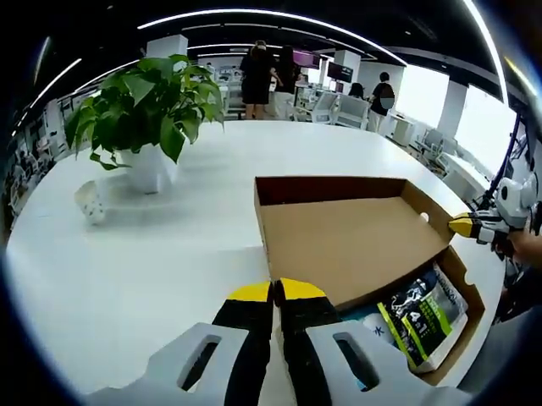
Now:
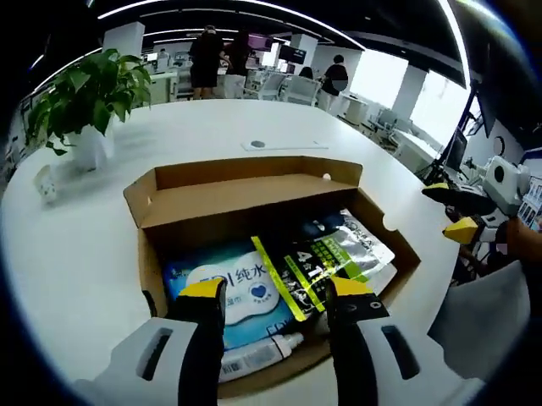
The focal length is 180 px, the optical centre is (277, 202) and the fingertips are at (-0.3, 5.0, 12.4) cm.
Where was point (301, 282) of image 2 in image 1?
[414, 339]
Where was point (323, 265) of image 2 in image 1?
[427, 322]
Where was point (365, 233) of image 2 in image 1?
[451, 287]
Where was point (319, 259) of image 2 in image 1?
[425, 317]
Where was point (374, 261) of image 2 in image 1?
[457, 314]
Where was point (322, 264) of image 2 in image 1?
[427, 321]
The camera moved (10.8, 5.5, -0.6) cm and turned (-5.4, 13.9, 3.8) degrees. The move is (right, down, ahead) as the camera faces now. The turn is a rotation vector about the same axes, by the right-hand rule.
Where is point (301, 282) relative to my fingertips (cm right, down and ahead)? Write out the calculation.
In image 1: (414, 339)
Lens distortion: too large to triangulate
Estimated depth ~ 16.4 cm
Right of the camera ~ 2.3 cm
Down from the camera ~ 8.0 cm
Offset = (right, down, depth) - fingertips = (2.3, 8.0, 16.4) - (-0.3, 5.0, 12.4) = (2.6, 3.0, 4.0) cm
Between the fingers? no
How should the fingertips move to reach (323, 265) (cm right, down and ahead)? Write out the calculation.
In image 1: (427, 322)
Lens distortion: too large to triangulate
Estimated depth ~ 18.1 cm
Right of the camera ~ 4.9 cm
Down from the camera ~ 6.8 cm
Offset = (right, down, depth) - fingertips = (4.9, 6.8, 18.1) - (-0.3, 5.0, 12.4) = (5.2, 1.8, 5.7) cm
Between the fingers? no
